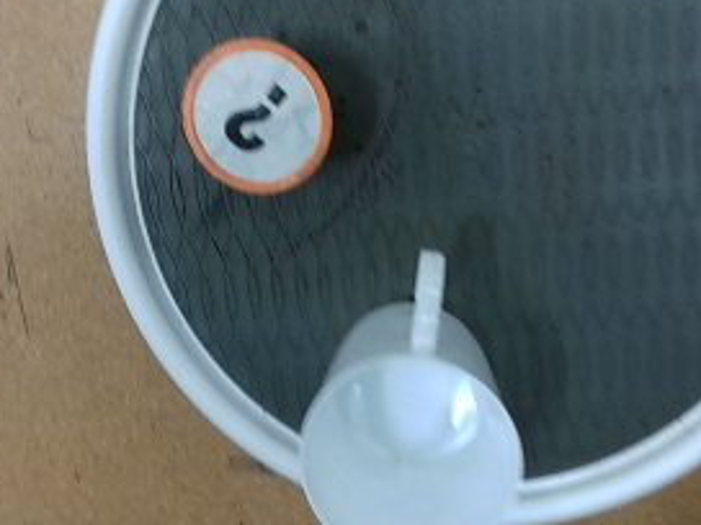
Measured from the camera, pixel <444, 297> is 32.7 centimetres away.
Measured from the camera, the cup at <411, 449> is 31.9 centimetres away.
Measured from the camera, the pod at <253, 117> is 27.4 centimetres away.
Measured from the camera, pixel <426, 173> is 31.7 centimetres away.
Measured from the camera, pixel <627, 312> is 32.1 centimetres away.
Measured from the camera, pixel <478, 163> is 31.4 centimetres away.
